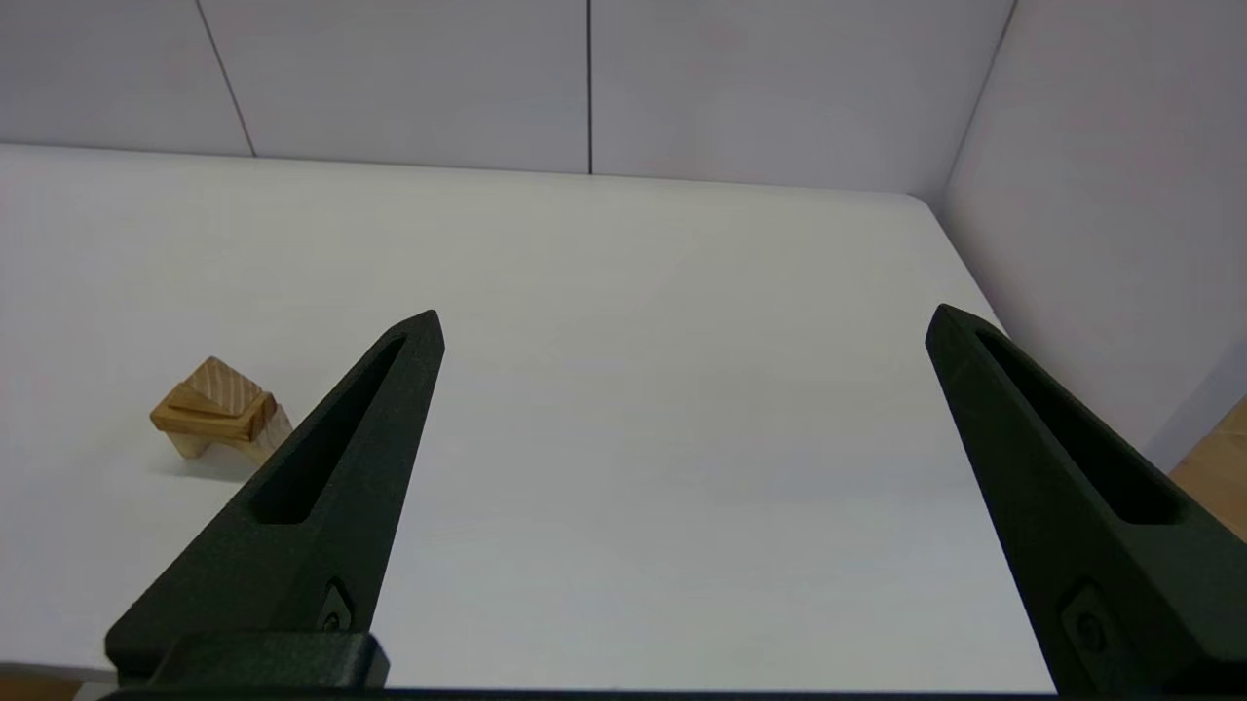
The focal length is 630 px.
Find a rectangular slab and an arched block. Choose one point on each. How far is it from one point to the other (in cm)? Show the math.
Rectangular slab: pixel (230, 418), depth ≈ 36.2 cm
Arched block: pixel (199, 442), depth ≈ 37.9 cm
Gap across the image ≈ 3.4 cm
Depth gap = 37.9 − 36.2 = 1.7 cm
Distance = √(gap across the image² + depth gap²) = √(3.4² + 1.7²) = 3.8 cm
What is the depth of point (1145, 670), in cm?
6.9
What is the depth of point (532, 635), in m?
0.30
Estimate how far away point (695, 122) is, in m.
0.66
